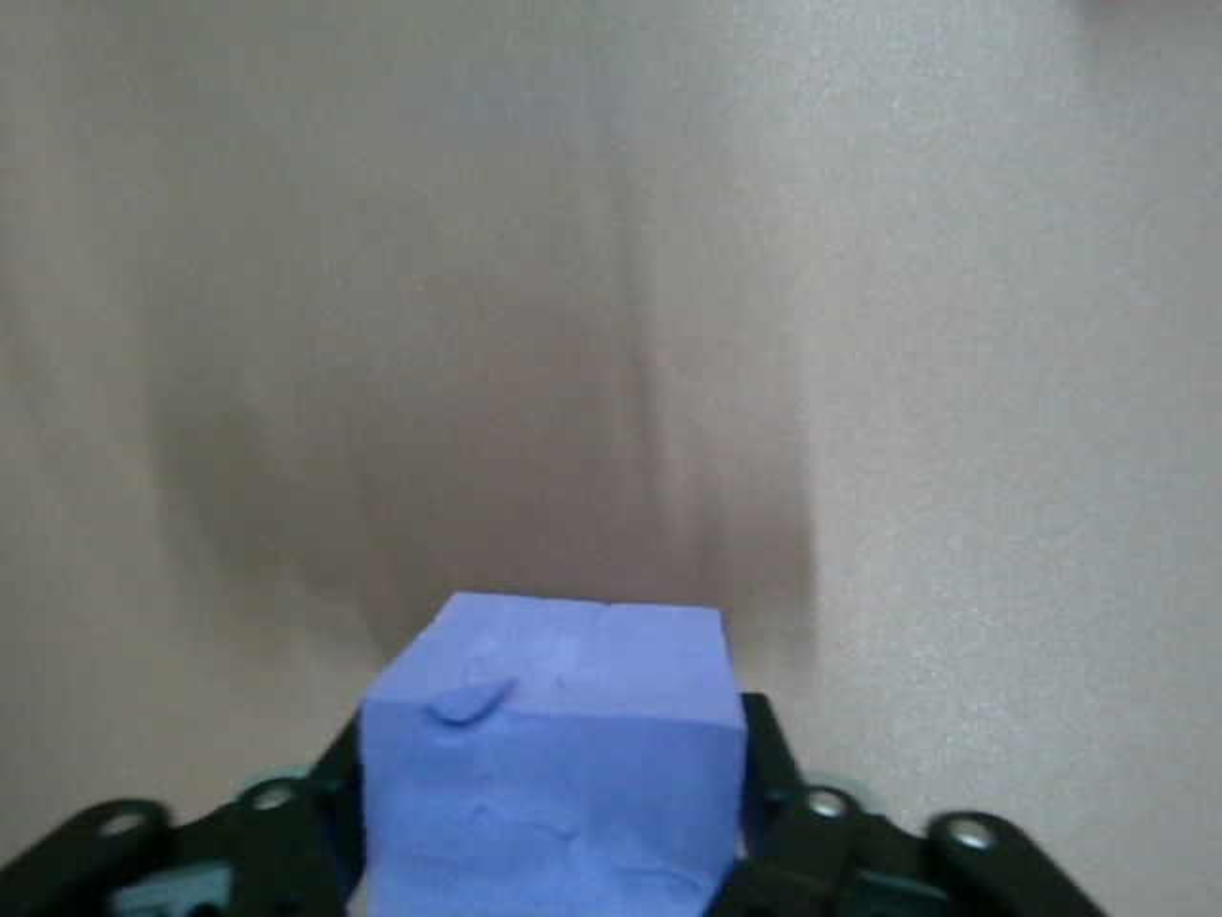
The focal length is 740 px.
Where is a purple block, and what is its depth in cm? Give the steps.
Position in the image: (554, 746)
Opposite edges: (361, 755), (743, 755)
Size in pixels = 743 - 361 = 382 px
Physical size ~ 5.7 cm
Distance from the camera = focal length * physical size / size in pixels = 740 * 5.7 / 382 = 11.0 cm
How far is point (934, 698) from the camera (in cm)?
16.2
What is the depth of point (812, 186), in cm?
15.5
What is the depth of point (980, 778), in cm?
16.2
